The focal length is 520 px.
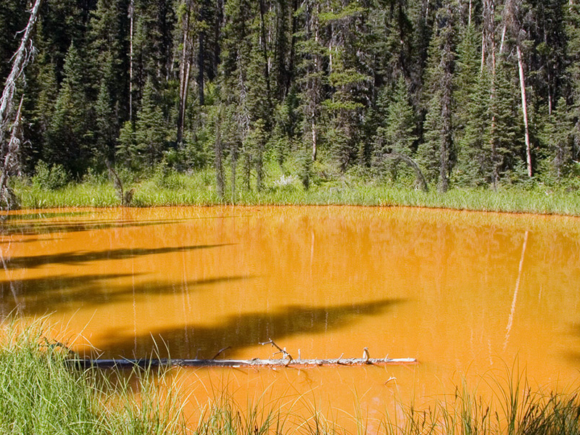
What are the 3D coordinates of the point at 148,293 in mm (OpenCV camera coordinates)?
(-1941, 1047, 7120)

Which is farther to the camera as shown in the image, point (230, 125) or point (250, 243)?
point (230, 125)

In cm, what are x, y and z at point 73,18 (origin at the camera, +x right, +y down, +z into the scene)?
(-1383, -1272, 3312)

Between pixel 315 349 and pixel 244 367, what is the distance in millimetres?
927

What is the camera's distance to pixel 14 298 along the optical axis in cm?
664

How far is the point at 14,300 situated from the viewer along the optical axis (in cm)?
652

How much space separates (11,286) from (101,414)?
5.42 metres

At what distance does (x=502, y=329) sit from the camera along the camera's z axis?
5958mm

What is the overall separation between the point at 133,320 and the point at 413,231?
9482 millimetres

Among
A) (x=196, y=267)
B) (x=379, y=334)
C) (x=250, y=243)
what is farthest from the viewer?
(x=250, y=243)

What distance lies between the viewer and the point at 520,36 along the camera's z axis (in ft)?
74.4

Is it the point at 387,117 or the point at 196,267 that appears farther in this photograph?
the point at 387,117

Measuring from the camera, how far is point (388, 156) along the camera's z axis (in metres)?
25.3

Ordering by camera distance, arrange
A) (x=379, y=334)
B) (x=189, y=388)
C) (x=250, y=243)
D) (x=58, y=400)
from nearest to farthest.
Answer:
(x=58, y=400) < (x=189, y=388) < (x=379, y=334) < (x=250, y=243)

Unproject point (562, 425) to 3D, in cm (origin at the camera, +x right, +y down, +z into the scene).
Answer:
(131, 100, 255)

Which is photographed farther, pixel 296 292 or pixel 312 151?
pixel 312 151

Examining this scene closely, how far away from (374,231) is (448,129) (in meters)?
11.6

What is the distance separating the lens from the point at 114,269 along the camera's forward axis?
867cm

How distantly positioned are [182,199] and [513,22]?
15.9 meters

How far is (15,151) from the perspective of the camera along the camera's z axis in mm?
11626

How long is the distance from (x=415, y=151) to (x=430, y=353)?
24360mm

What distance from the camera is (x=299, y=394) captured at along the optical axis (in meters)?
4.05

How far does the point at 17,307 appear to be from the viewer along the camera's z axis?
5.97 meters
